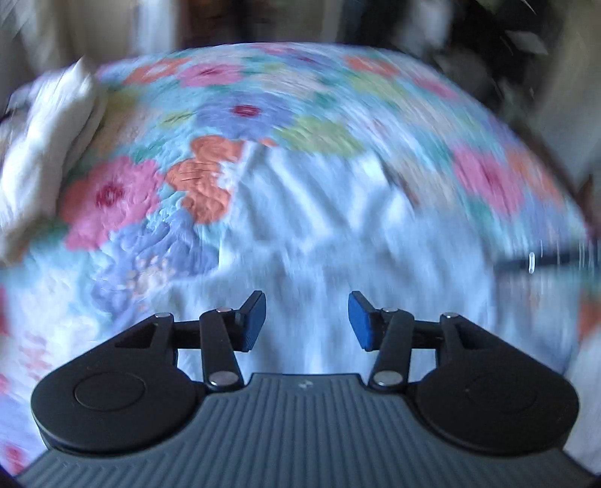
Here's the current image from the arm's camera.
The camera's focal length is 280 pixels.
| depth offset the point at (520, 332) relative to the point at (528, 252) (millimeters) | -76 |
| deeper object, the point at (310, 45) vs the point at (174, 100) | point at (310, 45) |
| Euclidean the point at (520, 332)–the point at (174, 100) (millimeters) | 640 |
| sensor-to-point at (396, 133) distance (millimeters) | 438 |
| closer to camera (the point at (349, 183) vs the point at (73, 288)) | point at (73, 288) |
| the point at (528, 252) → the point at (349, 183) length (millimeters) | 288 |
